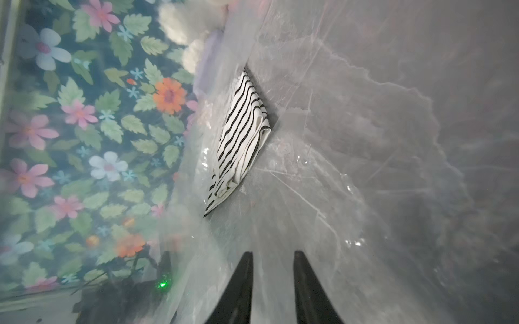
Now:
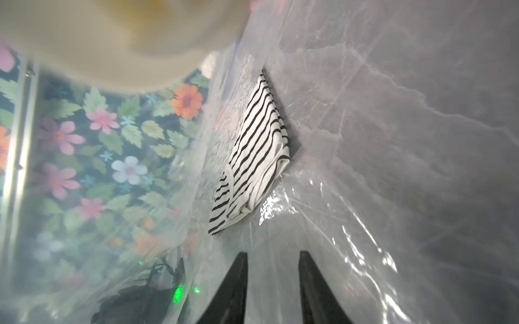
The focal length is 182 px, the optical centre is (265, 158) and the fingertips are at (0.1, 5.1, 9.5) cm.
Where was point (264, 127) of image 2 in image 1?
[245, 110]
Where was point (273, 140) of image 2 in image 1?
[254, 116]
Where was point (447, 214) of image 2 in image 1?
[381, 155]
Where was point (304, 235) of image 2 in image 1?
[281, 197]
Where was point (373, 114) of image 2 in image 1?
[333, 89]
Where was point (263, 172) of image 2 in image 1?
[247, 146]
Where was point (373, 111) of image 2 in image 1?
[333, 87]
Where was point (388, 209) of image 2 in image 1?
[344, 160]
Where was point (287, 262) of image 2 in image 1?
[268, 224]
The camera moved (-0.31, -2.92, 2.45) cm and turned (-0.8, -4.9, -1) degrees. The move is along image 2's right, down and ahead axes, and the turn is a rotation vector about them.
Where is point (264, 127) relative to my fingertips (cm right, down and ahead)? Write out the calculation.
In image 1: (245, 110)
Lens distortion: small, but non-square pixels can throw off triangulation
Depth by eye: about 25.2 cm
Right of the camera: about -0.2 cm
Down from the camera: about -3.9 cm
From the fingertips = (right, down, depth) - fingertips = (-0.2, -3.9, 25.2) - (0.1, 5.1, 9.5) = (-0.3, -9.0, 15.7) cm
Between the fingers? no
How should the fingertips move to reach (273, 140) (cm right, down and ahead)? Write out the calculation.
In image 1: (254, 116)
Lens distortion: small, but non-square pixels can throw off triangulation
Depth by eye: about 21.8 cm
Right of the camera: about 0.9 cm
Down from the camera: about -2.0 cm
From the fingertips = (right, down, depth) - fingertips = (0.9, -2.0, 21.8) - (0.1, 5.1, 9.5) = (0.8, -7.1, 12.3) cm
Between the fingers? no
